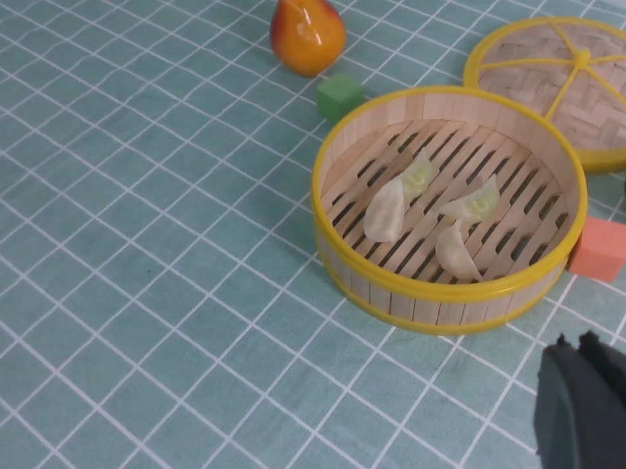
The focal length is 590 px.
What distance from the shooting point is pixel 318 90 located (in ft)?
1.933

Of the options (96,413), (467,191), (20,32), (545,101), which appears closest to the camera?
(96,413)

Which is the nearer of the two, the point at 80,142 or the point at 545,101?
the point at 545,101

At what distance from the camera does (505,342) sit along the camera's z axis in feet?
1.495

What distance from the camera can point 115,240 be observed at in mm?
545

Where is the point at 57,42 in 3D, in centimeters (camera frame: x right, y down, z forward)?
(-30.6, -23.1, 73.4)

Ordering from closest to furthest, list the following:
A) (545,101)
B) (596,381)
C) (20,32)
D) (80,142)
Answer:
1. (596,381)
2. (545,101)
3. (80,142)
4. (20,32)

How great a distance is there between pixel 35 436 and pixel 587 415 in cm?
45.2

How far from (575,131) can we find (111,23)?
21.92 inches

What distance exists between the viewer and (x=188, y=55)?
2.284ft

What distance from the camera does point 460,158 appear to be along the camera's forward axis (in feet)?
1.755

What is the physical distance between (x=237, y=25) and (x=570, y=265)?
18.79 inches

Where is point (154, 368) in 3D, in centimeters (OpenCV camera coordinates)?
(-12.3, 10.5, 46.7)

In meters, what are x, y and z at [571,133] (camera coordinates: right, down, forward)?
(0.245, -0.096, 0.552)

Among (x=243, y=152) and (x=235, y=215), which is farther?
(x=243, y=152)

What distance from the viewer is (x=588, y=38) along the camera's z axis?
61.9 centimetres

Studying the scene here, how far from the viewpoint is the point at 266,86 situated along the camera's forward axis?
0.652 metres

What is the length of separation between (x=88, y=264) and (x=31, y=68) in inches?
12.05

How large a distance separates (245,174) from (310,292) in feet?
0.491

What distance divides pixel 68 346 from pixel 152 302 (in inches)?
2.83

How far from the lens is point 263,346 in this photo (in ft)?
1.541

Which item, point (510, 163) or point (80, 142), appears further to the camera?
point (80, 142)

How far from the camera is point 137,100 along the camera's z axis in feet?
2.154
